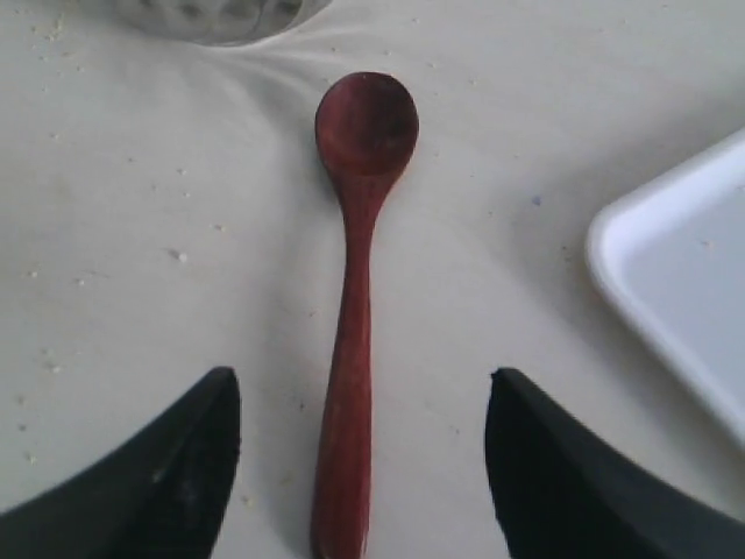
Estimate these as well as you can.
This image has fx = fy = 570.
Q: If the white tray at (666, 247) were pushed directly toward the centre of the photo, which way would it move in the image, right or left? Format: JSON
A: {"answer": "left"}
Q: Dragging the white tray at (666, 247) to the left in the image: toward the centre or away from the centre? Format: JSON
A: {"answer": "toward the centre"}
